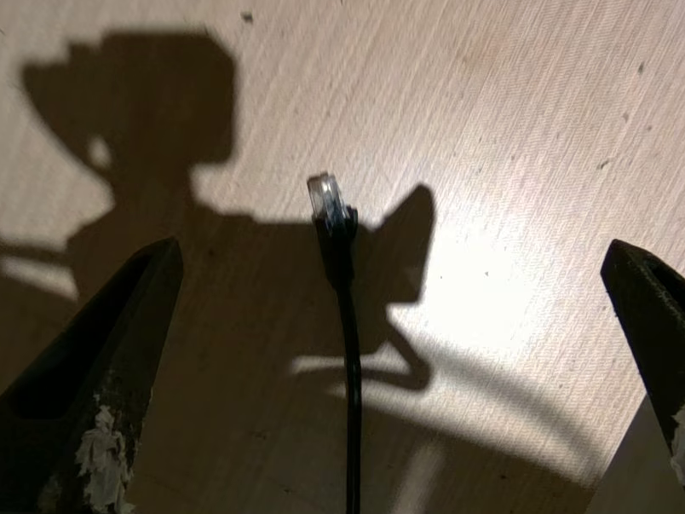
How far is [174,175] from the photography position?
22.9cm

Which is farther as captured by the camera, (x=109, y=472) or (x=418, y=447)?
(x=418, y=447)

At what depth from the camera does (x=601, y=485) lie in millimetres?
240

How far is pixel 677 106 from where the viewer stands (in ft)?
0.750

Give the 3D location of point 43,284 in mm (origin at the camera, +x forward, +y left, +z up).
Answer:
(237, 127, -12)

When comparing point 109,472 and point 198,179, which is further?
point 198,179

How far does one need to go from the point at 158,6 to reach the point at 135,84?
32 mm

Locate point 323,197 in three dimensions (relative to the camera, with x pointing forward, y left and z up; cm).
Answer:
(22.0, 0.7, 2.3)

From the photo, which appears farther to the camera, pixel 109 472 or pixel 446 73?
pixel 446 73

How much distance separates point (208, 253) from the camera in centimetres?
23.2

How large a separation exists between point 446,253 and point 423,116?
0.055 meters

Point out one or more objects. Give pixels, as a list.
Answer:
- black ethernet cable [351,365]

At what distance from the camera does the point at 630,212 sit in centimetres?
22.9

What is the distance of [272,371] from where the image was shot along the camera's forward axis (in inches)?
9.38

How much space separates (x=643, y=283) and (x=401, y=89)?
14.3cm

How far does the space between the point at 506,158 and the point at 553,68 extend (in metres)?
0.040

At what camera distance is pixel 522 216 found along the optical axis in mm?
225

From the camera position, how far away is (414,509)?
24.2 cm
